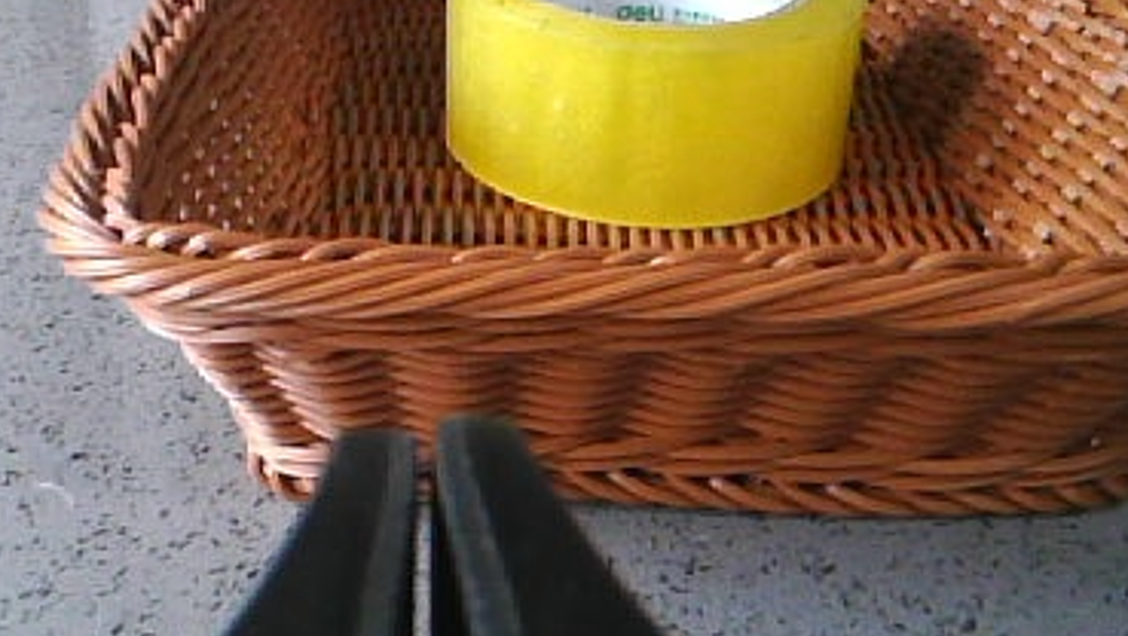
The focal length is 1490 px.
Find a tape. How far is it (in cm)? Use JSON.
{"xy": [649, 62], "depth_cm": 36.2}
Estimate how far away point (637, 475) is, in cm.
29.1
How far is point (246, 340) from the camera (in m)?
0.254
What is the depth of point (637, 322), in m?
0.245
